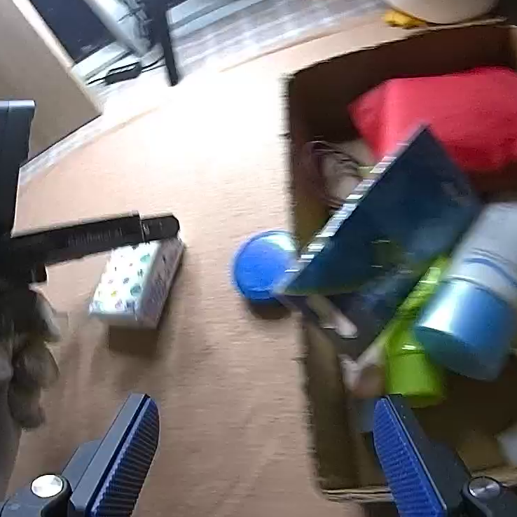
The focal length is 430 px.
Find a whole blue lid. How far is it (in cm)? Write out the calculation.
Pixel: (260, 263)
Opposite edges: (245, 297), (279, 229)
Apparent size = sqrt((279 - 245)^2 + (297 - 229)^2) = 76 px
True size ≈ 5.0 cm
Depth = focal length * true size / apparent size = 430 * 5.0 / 76 = 28.3 cm
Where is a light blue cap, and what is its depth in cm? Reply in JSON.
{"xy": [466, 327], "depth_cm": 16.6}
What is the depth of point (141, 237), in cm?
24.7
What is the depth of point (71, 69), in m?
0.445
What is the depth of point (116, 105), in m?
0.489
